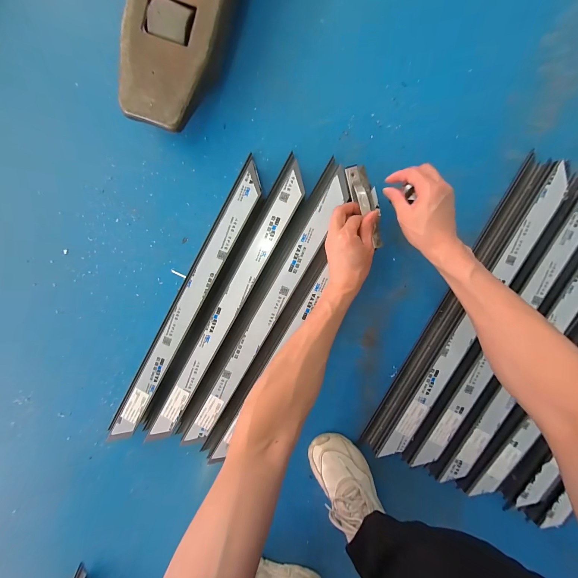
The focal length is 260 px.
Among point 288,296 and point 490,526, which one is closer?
point 288,296

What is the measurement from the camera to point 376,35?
1.489 ft

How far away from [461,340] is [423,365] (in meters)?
0.08

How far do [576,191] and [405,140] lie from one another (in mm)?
303

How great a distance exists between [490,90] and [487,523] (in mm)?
867

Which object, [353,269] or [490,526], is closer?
[353,269]

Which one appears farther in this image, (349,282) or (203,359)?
(203,359)

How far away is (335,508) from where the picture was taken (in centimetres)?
47.0

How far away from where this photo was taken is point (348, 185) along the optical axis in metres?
0.43

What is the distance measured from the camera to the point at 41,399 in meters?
0.57

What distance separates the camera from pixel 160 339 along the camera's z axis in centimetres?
48.1

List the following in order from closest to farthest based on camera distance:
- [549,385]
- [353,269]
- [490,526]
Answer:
[549,385]
[353,269]
[490,526]

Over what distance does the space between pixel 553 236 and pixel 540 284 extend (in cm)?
8.4

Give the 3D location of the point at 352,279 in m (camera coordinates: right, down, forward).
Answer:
(0.097, -0.015, 0.391)

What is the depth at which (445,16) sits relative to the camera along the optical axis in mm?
443

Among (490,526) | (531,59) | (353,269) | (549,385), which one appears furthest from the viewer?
(490,526)

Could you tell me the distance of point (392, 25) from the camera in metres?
0.45

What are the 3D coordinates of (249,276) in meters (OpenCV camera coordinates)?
(-0.071, -0.023, 0.462)

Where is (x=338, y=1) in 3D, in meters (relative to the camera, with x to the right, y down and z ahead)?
(0.086, -0.501, 0.446)

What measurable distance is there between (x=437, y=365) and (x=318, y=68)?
0.59m

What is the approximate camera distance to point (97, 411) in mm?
554

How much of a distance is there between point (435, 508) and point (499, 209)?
0.66 metres

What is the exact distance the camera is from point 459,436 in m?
0.49
